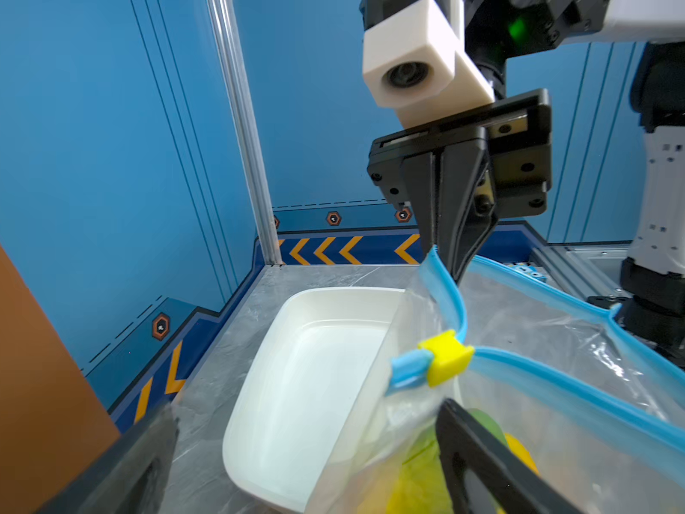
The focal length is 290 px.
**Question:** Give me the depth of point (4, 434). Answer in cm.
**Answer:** 26.4 cm.

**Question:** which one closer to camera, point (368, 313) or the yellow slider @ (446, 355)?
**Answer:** The yellow slider @ (446, 355).

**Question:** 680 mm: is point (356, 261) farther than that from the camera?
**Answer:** Yes.

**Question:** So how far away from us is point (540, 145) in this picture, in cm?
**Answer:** 17.8 cm.

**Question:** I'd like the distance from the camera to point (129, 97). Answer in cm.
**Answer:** 41.9 cm.

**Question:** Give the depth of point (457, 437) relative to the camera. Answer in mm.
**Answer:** 90 mm.

